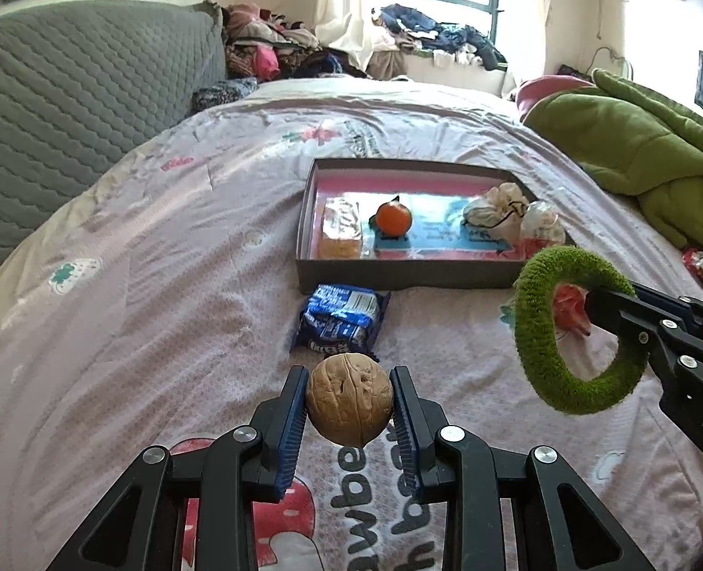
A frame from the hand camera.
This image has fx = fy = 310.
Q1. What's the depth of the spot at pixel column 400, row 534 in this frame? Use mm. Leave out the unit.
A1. 121

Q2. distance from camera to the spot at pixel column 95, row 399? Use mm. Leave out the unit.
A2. 161

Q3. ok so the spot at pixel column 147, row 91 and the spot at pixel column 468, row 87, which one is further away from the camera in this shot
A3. spot at pixel column 468, row 87

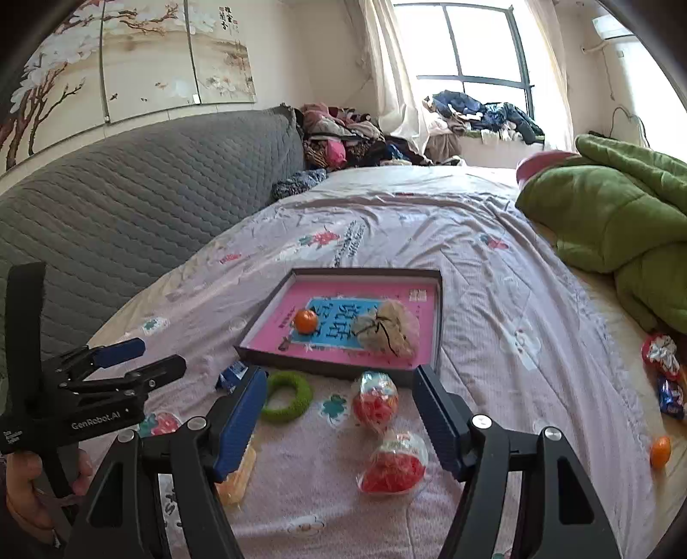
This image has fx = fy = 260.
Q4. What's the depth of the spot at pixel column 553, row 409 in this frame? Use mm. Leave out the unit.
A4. 214

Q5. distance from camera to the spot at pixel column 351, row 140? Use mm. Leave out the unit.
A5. 1757

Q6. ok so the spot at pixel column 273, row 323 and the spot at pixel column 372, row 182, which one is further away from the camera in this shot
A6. spot at pixel column 372, row 182

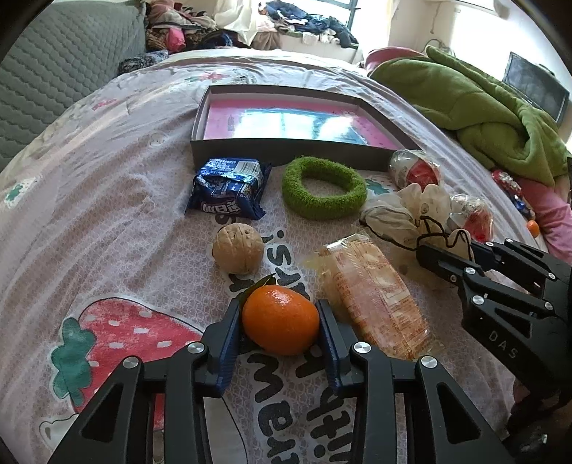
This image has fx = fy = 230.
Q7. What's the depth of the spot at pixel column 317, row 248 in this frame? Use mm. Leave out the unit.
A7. 159

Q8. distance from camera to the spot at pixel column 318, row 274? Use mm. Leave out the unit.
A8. 135

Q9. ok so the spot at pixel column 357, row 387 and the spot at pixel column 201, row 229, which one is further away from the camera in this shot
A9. spot at pixel column 201, row 229

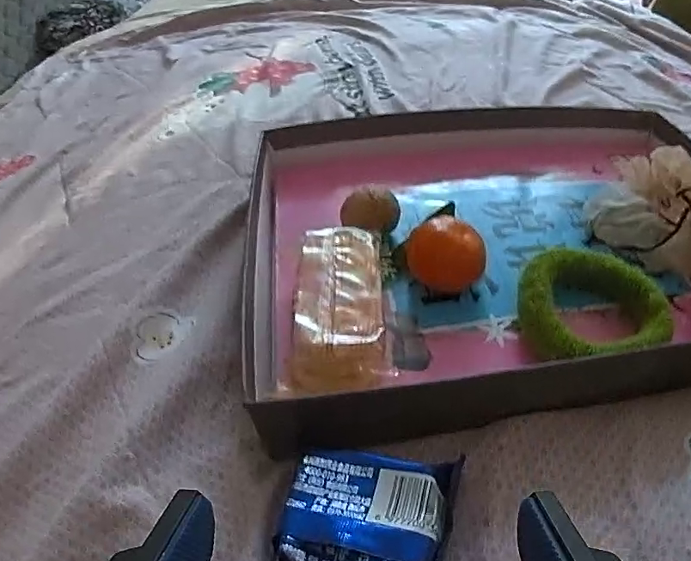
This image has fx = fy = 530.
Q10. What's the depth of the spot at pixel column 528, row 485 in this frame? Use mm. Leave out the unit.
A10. 177

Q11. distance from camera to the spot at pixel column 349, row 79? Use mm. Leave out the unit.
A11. 480

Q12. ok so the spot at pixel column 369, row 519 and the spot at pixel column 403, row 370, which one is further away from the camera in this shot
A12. spot at pixel column 403, row 370

